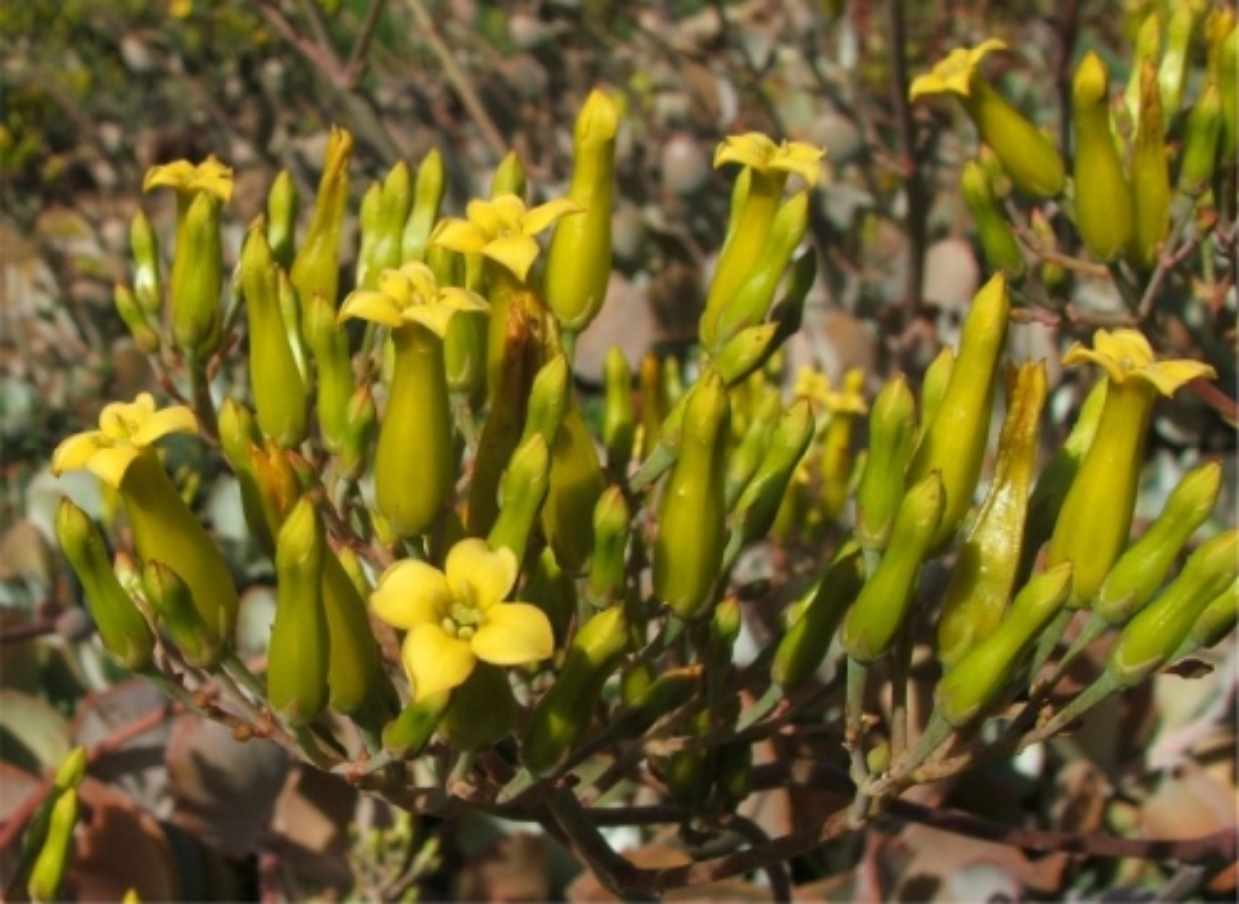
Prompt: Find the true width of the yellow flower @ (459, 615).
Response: 1.2 centimeters

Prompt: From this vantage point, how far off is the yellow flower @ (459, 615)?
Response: Roughly 14.8 centimeters.

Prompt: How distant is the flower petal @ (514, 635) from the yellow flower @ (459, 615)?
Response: 0.5 centimeters

